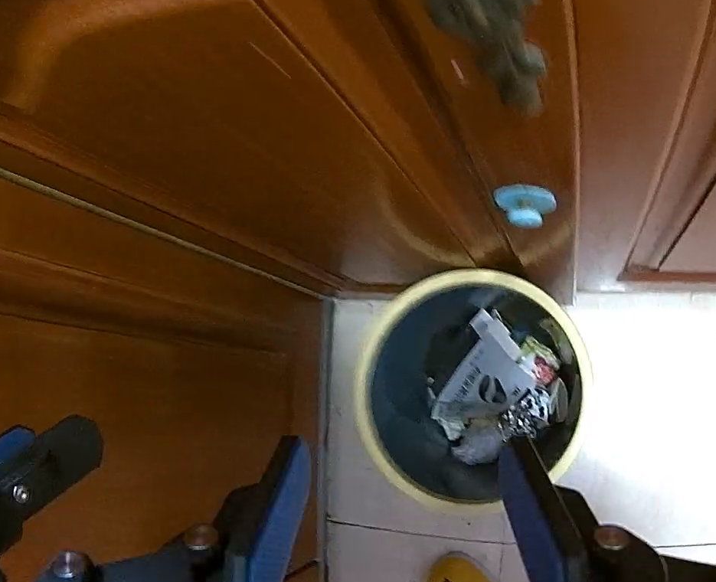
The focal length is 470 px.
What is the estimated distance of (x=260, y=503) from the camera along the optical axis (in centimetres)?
9.1

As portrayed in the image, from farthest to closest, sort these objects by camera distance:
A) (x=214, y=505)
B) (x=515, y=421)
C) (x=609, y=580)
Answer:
1. (x=515, y=421)
2. (x=214, y=505)
3. (x=609, y=580)

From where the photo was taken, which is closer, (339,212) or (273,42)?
(273,42)

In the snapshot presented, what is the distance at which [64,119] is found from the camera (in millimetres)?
212

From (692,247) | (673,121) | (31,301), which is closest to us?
(673,121)

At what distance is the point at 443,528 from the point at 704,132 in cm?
63.0

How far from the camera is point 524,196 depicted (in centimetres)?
25.2

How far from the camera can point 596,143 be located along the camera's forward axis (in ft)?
0.714

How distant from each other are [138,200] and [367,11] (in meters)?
0.276

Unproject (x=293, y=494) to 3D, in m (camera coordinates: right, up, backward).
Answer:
(-0.016, -0.048, -0.104)

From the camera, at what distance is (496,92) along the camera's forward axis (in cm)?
17.1

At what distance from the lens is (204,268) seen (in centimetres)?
49.0

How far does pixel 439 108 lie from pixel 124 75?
143mm

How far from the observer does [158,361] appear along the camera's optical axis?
0.423 metres

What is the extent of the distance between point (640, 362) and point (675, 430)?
11.4cm

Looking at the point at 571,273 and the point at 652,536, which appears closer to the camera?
the point at 571,273

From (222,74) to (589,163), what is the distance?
0.656 feet

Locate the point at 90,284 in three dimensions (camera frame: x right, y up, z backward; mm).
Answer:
(-229, 9, -354)

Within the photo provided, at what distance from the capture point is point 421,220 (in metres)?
0.347

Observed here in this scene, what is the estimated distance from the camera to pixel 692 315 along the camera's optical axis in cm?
53.6

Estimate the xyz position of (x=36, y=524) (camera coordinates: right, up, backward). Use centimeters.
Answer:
(-25.6, -17.2, -26.6)

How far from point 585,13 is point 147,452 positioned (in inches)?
18.10

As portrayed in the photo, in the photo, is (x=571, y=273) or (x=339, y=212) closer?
(x=339, y=212)
